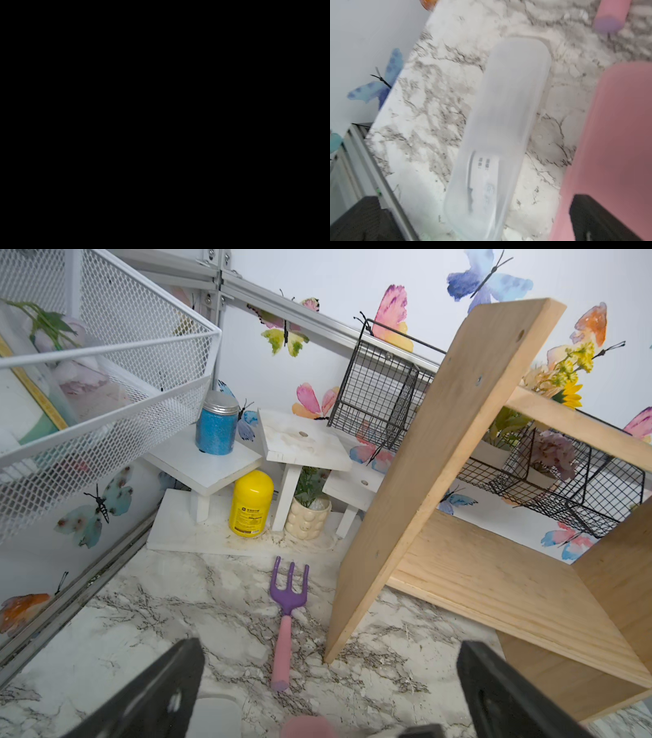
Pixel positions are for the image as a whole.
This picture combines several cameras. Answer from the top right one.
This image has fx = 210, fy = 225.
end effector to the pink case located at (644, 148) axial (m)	0.068
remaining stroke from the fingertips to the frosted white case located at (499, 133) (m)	0.135
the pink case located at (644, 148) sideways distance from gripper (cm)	right by 14.0
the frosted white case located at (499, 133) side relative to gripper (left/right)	right
